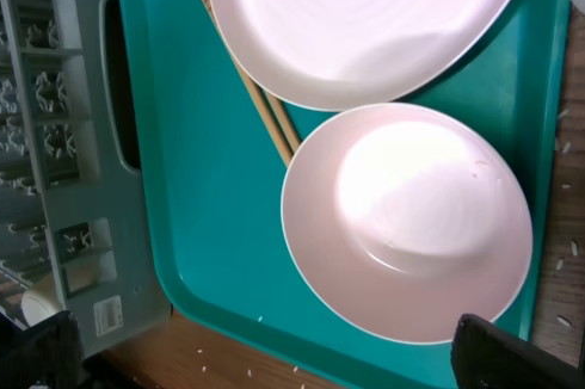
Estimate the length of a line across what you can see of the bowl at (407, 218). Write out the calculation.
Actual size ≈ 12.1 cm
Edges: (299, 271), (512, 173)
Apparent size = √((512 − 299)² + (271 − 173)²) = 234 px
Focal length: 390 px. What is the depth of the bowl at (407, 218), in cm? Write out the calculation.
Depth = focal length × actual size ÷ apparent size = 390 × 12.1 ÷ 234 = 20.2 cm
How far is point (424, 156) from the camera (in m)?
0.21
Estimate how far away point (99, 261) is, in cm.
34.4
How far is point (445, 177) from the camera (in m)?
0.20
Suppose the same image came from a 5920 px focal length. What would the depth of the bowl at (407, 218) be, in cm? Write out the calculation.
Depth = focal length × actual size ÷ apparent size = 5920 × 12.1 ÷ 234 = 306.1 cm
